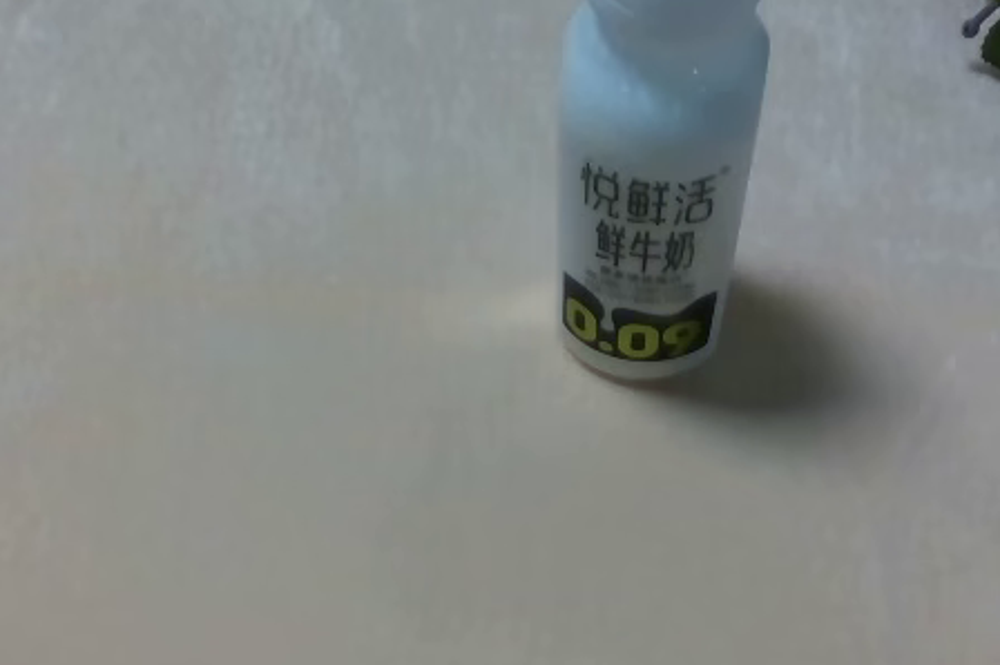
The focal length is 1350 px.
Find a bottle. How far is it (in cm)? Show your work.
Location: (664, 170)
Edges: (560, 119), (755, 135)
Span in pixels = √((755 − 560)² + (135 − 119)²) = 196 px
True span ≈ 4.8 cm
Distance from the camera = focal length × true span ÷ span in pixels = 1350 × 4.8 ÷ 196 = 33.1 cm
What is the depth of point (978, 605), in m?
0.357
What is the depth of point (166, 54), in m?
0.493
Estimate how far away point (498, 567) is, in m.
0.366
